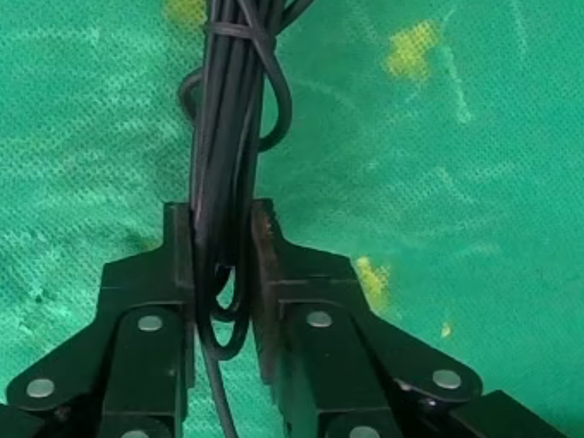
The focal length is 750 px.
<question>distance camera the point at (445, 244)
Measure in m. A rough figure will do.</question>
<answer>0.21 metres</answer>
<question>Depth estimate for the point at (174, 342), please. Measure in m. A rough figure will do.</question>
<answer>0.11 metres</answer>
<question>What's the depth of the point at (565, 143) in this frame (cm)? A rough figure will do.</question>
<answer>21 centimetres</answer>
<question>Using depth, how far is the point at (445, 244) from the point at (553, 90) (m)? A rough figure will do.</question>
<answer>0.05 metres</answer>
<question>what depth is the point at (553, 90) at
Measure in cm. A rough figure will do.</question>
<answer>21 centimetres</answer>
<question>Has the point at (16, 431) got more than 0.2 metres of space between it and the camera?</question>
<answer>No</answer>
